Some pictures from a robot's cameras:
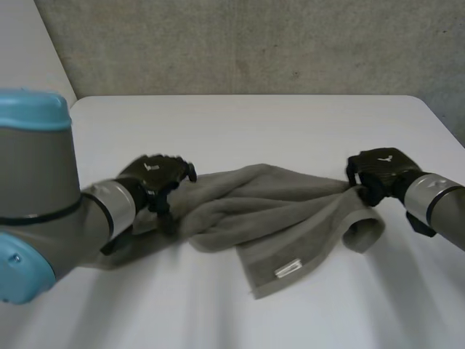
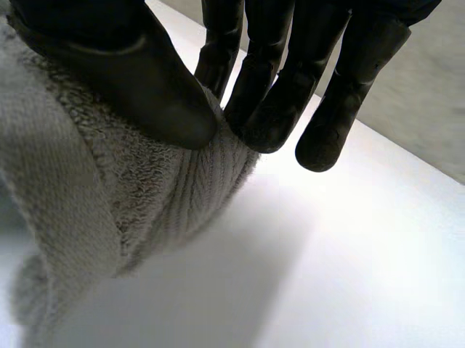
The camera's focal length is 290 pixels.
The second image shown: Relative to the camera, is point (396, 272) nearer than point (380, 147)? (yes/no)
yes
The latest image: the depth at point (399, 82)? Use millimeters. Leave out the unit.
549
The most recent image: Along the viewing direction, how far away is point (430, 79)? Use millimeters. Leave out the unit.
521
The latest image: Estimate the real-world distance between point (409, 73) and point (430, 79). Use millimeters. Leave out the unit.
37
